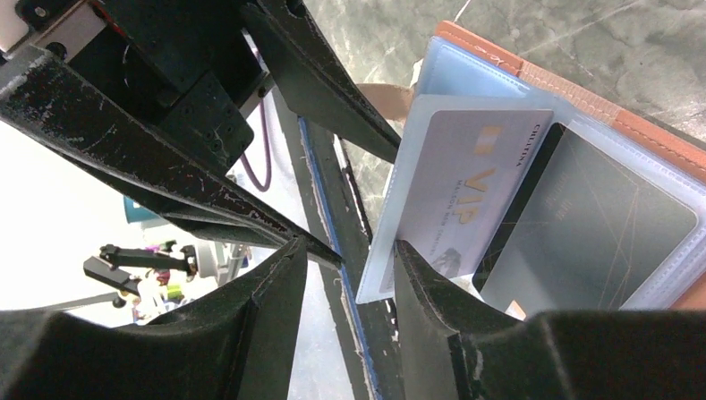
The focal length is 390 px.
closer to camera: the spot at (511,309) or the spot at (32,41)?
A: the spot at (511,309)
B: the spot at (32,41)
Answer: B
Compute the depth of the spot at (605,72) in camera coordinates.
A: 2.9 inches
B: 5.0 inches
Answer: B
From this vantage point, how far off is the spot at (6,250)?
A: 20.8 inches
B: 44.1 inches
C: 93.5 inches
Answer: C
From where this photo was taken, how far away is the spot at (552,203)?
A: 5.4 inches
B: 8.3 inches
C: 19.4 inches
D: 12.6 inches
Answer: A
